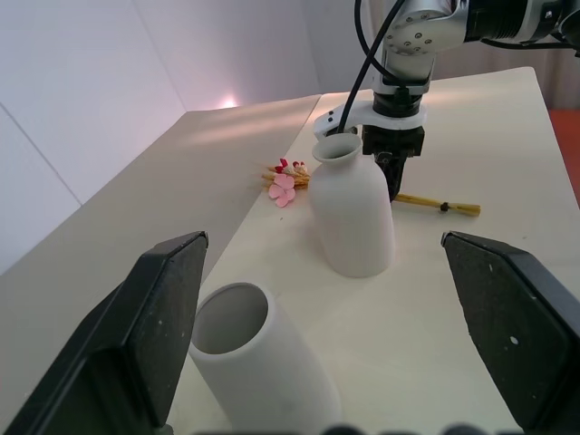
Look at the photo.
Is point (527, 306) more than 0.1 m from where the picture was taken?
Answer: No
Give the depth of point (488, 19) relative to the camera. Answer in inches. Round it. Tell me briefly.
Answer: Point (488, 19) sits 12 in from the camera.
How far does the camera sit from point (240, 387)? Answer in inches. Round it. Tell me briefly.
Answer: From the viewpoint of this photo, point (240, 387) is 8 in away.
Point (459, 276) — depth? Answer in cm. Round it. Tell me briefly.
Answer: Point (459, 276) sits 9 cm from the camera.
